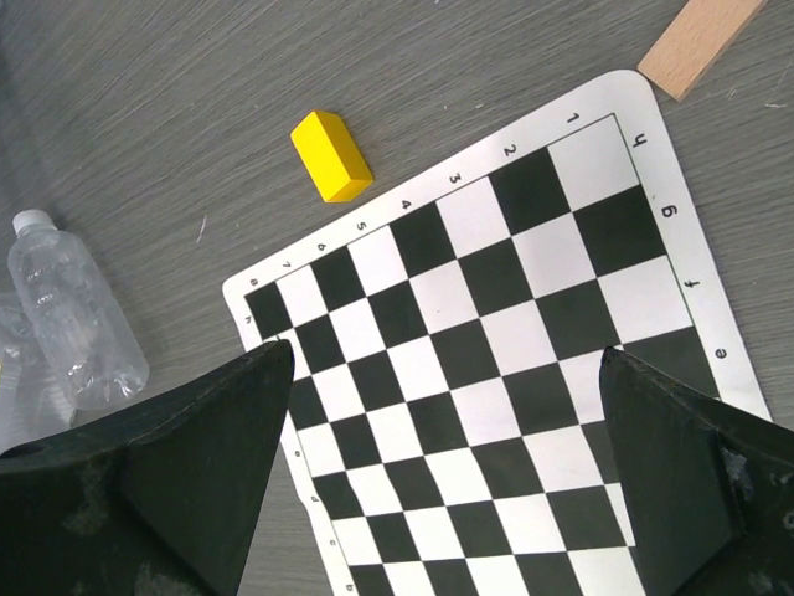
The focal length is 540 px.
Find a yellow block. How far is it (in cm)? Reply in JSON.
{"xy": [320, 137], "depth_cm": 32.2}
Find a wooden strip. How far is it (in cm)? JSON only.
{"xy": [707, 24], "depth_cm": 22.9}
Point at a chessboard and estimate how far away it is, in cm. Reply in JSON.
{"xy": [452, 303], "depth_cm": 32.6}
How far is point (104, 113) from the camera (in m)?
0.463
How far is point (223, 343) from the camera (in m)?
0.437
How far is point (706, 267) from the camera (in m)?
0.255
